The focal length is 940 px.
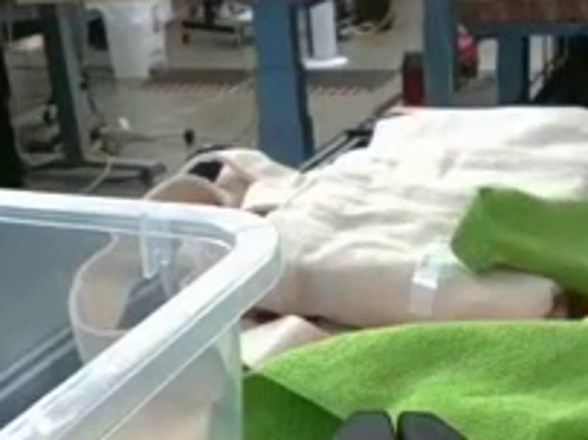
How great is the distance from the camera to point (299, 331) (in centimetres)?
46.2

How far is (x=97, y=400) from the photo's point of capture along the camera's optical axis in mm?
175

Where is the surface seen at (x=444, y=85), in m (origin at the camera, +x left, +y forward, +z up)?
(-0.351, 2.207, 0.309)

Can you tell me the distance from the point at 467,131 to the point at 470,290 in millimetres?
278

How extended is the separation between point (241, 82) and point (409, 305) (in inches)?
196.01

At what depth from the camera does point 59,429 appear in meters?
0.17

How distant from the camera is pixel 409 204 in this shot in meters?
0.57

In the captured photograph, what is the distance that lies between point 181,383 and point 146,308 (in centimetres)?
6.2

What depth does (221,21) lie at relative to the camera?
589.9 centimetres

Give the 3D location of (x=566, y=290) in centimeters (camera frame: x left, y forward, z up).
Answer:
(-13.8, 47.0, -3.6)

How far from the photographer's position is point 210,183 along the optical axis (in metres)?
0.56

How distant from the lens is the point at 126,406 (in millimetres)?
180

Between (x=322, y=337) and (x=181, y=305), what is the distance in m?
0.26

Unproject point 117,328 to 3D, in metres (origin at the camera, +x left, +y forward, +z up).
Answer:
(0.053, 0.283, -0.033)

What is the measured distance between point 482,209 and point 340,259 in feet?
0.24

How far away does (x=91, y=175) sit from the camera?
424.3 centimetres

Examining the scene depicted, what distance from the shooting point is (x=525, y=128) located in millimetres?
700
